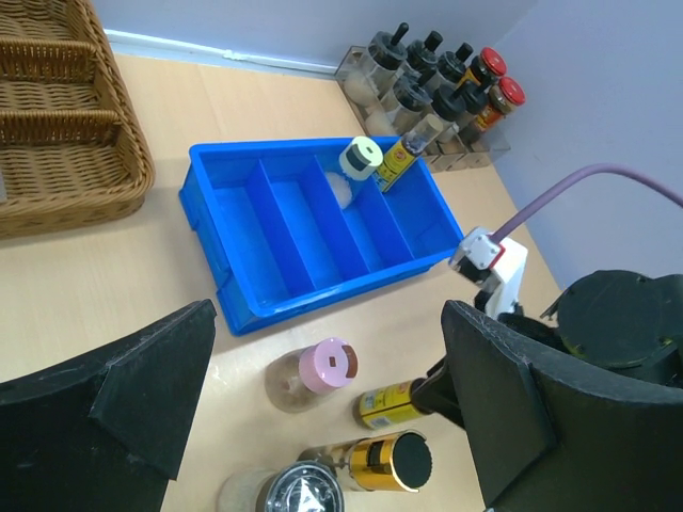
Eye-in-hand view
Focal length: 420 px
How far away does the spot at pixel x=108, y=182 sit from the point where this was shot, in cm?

44.8

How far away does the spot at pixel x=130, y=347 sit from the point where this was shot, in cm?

10.0

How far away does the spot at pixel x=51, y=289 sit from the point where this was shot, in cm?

38.5

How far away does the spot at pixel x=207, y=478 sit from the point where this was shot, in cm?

38.6

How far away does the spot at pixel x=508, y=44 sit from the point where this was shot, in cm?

86.0

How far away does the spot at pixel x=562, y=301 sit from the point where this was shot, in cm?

24.3

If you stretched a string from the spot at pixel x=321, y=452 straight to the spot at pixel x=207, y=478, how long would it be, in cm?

10.8

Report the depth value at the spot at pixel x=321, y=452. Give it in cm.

40.1

